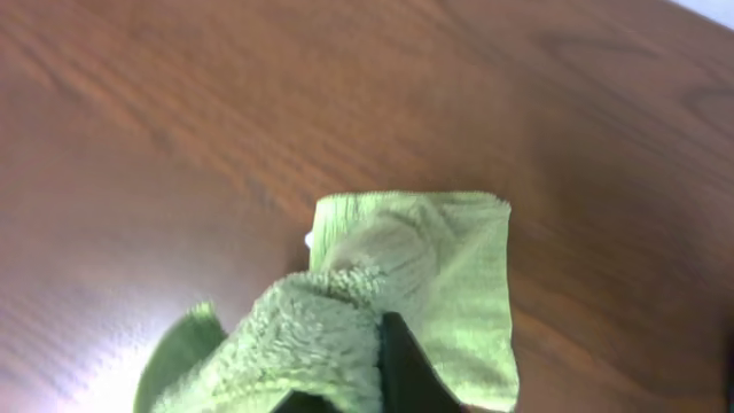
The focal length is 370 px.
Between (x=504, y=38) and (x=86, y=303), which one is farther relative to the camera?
(x=504, y=38)

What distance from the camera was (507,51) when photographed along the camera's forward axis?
324 millimetres

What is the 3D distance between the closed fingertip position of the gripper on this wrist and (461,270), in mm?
175

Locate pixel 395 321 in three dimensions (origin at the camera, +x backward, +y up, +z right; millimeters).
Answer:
(-89, -28, 8)

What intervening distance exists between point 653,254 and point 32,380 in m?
0.453

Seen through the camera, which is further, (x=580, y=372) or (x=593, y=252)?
(x=593, y=252)

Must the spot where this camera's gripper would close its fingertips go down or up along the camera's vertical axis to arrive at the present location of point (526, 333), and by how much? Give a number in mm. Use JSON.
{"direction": "down", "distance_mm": 59}

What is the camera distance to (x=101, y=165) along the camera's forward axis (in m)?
0.277

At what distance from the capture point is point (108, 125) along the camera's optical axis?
28.4cm

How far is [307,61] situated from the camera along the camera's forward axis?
1.013 ft

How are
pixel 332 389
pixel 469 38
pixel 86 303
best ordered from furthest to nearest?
pixel 469 38 → pixel 86 303 → pixel 332 389

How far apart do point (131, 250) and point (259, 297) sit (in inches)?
3.88

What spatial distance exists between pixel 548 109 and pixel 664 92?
111 millimetres

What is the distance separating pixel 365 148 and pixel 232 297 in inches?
5.83

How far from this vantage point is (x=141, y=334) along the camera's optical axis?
252 mm

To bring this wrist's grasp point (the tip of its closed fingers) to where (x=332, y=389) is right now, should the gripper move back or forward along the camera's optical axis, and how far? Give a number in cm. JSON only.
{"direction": "back", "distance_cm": 3.1}

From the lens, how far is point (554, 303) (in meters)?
0.276

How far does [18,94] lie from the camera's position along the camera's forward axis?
28.5 centimetres

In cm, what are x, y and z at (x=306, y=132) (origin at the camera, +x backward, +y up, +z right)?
(-29.4, 5.7, -4.5)

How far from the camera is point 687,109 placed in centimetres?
32.3

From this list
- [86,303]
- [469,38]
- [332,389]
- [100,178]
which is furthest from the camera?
[469,38]

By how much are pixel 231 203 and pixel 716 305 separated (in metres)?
0.378

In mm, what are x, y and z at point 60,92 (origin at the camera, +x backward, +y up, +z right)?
(-288, 88, -237)

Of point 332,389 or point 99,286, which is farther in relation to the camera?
point 99,286

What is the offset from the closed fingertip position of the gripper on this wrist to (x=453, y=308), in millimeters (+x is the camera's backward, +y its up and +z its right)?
(-153, -34, 60)

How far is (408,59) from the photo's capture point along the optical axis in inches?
12.42

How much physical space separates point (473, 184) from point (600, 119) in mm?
130
